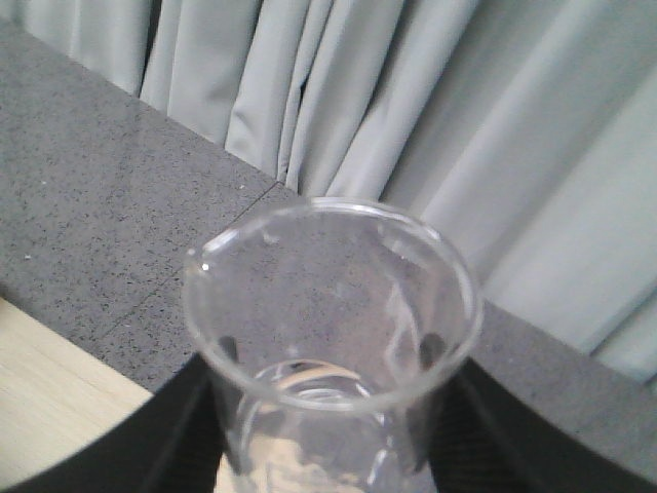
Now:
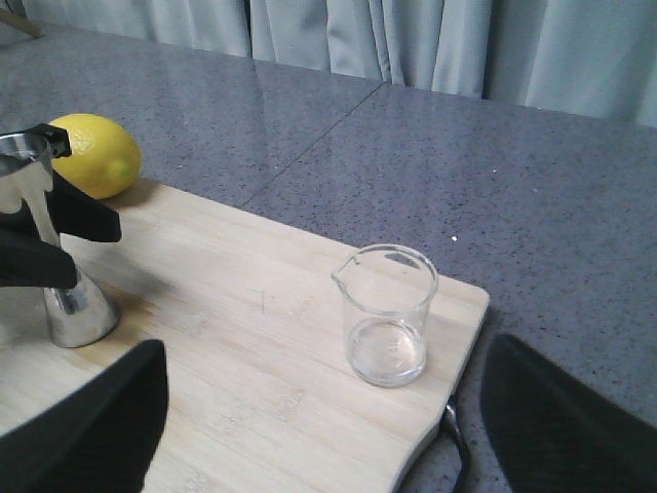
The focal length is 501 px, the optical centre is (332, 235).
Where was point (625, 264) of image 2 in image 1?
hidden
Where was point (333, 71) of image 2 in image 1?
[227, 149]
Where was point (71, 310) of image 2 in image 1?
out of view
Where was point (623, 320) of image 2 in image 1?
out of view
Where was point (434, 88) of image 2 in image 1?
hidden
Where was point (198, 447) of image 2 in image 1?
out of view
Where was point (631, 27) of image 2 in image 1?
[501, 226]
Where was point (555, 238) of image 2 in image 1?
hidden
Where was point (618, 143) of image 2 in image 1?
hidden
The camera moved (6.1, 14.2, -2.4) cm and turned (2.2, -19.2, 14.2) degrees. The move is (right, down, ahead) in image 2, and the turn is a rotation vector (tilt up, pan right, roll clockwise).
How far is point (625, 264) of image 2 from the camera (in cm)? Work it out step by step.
Match in image 1: hidden, so can't triangulate
Estimated depth ≈ 35.8 cm
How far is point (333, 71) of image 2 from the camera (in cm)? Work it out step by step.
Match in image 1: (227, 149)
Lens distortion: small
Corrected for the turn = (227, 149) rotated by (-2.2, 19.2, -14.2) degrees = (380, 177)
Disparity in y = 177 − 71 = 106 px
Pixels from centre = 177 − 235 = -58 px
Depth = (focal length × move down − pixels from centre × move ahead) ÷ disparity = (501 × 14.2 − (-58) × (-2.4)) ÷ 106 = (7114.2 − 139.2) ÷ 106 = 6975 ÷ 106 = 65.8 cm
